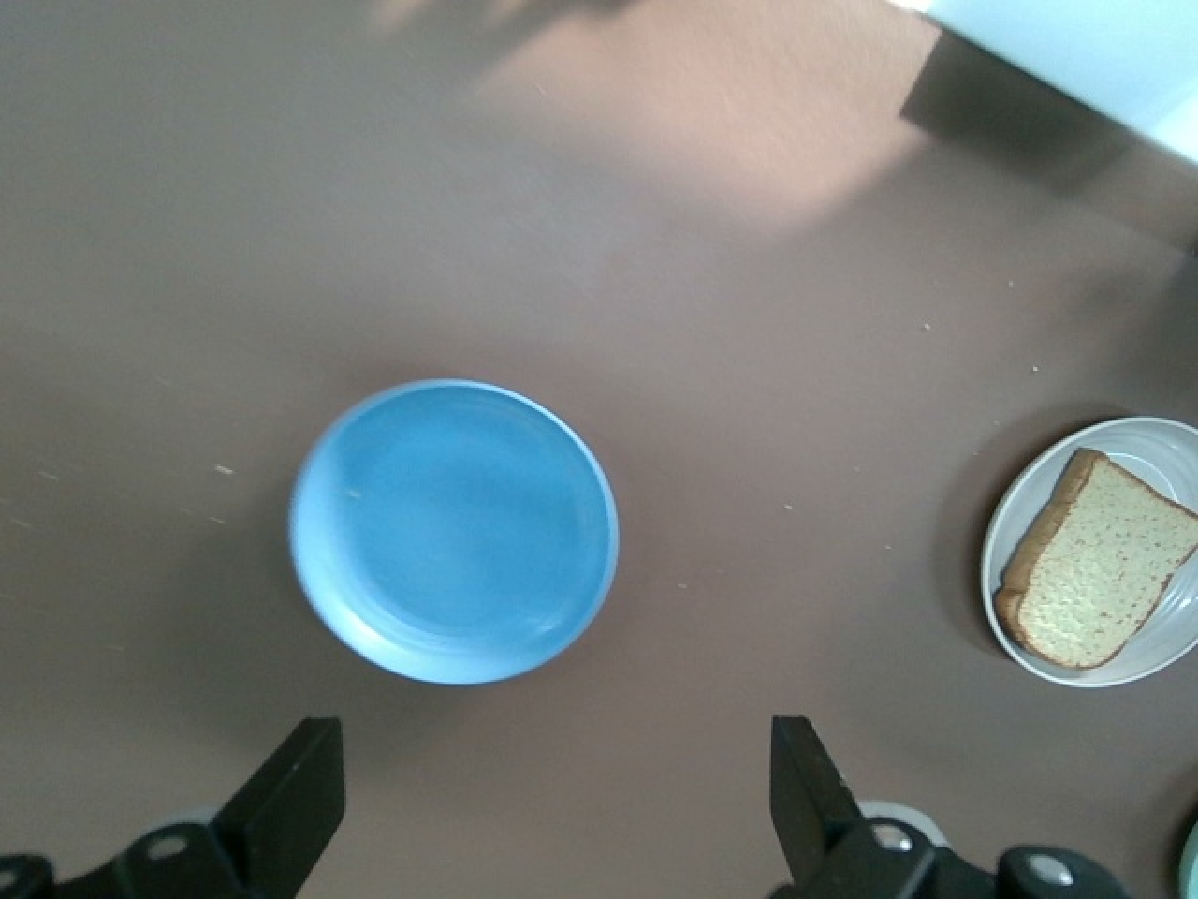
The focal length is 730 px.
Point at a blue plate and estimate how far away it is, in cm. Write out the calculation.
Position in the image: (455, 532)
Edges: (291, 531), (616, 531)
Apparent span = 616 - 291 = 325 px
Actual span ≈ 19.9 cm
Distance from the camera = focal length * actual span / apparent span = 730 * 19.9 / 325 = 44.7 cm
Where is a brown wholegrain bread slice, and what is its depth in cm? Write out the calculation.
Position in the image: (1092, 570)
Edges: (1035, 655), (1146, 484)
Apparent span = sqrt((1146 - 1035)^2 + (655 - 484)^2) = 204 px
Actual span ≈ 14.2 cm
Distance from the camera = focal length * actual span / apparent span = 730 * 14.2 / 204 = 50.8 cm
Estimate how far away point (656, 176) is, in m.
0.438
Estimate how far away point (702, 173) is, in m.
0.440
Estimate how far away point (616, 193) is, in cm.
43.8
